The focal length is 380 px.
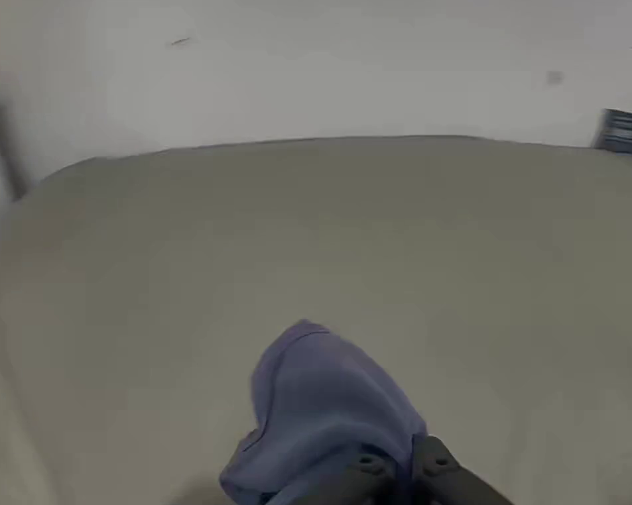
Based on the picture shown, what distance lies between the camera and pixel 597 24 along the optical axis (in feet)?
2.317

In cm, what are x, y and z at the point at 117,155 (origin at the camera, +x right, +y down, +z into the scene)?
(-58.7, -28.4, 100.2)

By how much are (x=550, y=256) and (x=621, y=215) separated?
28.1 cm

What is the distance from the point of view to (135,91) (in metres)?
0.901

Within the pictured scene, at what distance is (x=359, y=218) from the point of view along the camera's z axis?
60.5 centimetres

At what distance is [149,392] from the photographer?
37.1 centimetres

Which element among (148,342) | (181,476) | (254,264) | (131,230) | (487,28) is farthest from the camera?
(487,28)

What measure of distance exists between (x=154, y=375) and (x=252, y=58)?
768 mm

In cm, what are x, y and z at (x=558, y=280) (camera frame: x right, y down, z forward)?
(33.7, 3.6, 44.9)

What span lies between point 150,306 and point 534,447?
478mm

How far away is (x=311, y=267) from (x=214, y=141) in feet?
2.093

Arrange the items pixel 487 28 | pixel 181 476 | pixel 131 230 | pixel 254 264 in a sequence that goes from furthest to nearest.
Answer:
pixel 487 28, pixel 131 230, pixel 254 264, pixel 181 476

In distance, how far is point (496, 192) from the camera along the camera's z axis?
2.182ft

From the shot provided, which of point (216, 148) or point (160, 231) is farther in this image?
point (216, 148)

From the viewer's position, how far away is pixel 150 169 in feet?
2.801

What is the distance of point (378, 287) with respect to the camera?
1.538ft

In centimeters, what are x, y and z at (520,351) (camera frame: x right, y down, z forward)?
(22.5, 11.0, 36.5)

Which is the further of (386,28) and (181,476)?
(386,28)

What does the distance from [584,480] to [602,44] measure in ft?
3.598

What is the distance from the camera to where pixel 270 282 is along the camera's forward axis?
1.614ft

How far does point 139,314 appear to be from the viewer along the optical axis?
0.465 m

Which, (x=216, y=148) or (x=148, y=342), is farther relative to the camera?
(x=216, y=148)

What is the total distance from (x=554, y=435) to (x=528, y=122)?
3.023 feet
